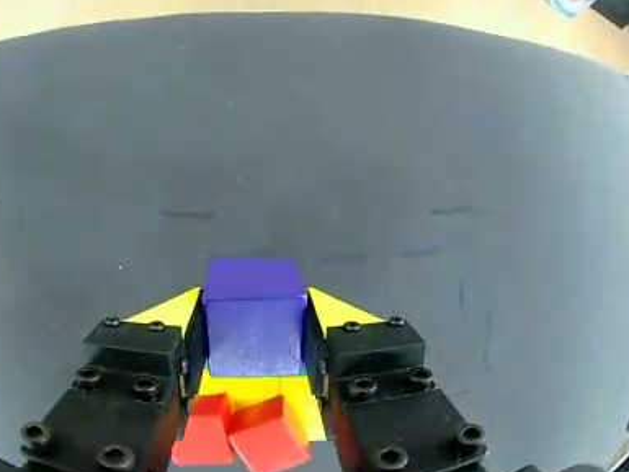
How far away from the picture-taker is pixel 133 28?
0.245 m

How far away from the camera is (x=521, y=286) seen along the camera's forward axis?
28.0cm

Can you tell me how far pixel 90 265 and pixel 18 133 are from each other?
15.7cm

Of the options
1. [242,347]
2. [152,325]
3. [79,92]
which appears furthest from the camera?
[79,92]

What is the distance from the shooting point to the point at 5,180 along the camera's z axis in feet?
0.760

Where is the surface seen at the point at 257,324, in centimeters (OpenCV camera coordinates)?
(-1.7, 2.7, 10.2)

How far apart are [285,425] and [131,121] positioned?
0.824 feet

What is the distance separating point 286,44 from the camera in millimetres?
259

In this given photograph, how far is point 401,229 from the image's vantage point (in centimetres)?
26.8

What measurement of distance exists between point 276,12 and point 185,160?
0.516 ft

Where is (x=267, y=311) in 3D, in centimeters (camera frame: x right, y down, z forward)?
(-1.4, 2.3, 10.1)

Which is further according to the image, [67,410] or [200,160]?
[200,160]

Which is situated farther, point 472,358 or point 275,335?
point 472,358

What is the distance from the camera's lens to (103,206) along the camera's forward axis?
0.245 metres

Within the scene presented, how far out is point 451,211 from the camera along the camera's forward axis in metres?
0.273

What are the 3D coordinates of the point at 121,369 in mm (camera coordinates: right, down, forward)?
(-44, 34, 69)

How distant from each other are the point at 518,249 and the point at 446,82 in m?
0.165

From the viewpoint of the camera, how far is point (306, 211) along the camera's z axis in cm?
26.1

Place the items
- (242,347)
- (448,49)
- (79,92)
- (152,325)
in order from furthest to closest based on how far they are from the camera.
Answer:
1. (448,49)
2. (79,92)
3. (242,347)
4. (152,325)

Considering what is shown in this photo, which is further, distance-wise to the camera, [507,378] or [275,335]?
[507,378]

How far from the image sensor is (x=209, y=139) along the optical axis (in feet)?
0.832

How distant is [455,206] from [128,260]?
0.269m

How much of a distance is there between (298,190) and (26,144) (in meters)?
0.261
